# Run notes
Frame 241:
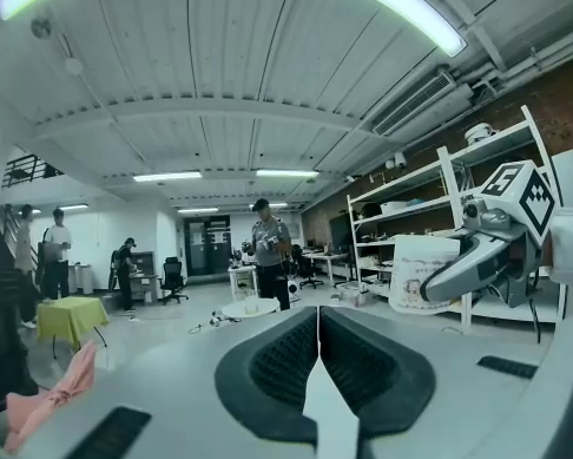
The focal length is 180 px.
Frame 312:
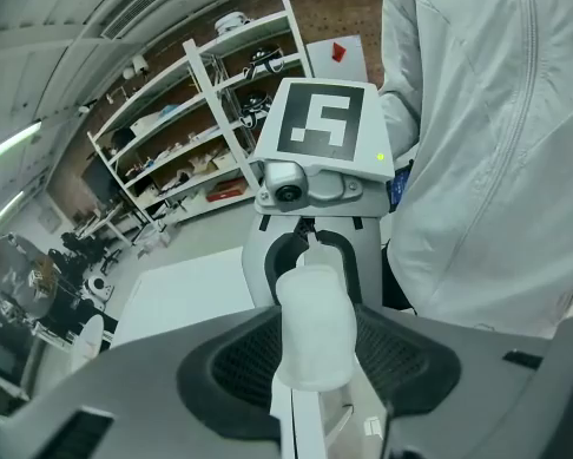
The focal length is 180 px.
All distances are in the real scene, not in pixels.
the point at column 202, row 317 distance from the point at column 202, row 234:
242 cm
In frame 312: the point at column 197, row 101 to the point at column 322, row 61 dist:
146 cm
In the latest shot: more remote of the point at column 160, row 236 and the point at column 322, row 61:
The point at column 160, row 236
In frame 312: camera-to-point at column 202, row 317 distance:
50 cm
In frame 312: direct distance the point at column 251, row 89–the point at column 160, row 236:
264 cm
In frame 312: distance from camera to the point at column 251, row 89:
213 cm
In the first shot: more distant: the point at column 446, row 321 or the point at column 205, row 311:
The point at column 205, row 311
